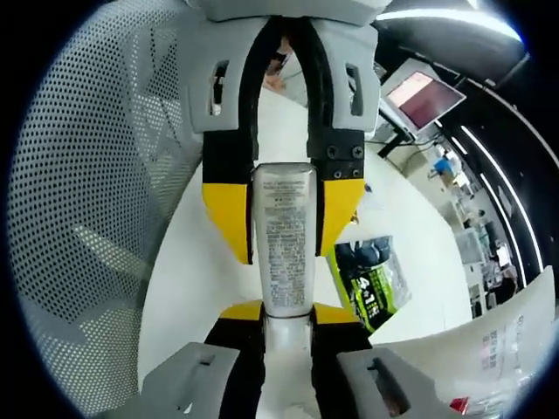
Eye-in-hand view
### How far into the scene is pixel (285, 368), counting from the camera?
0.115 meters.

### Estimate how far from the lens pixel (286, 301) is.
0.093 meters.

### Depth of pixel (207, 106) from the viewer?
0.062 meters.

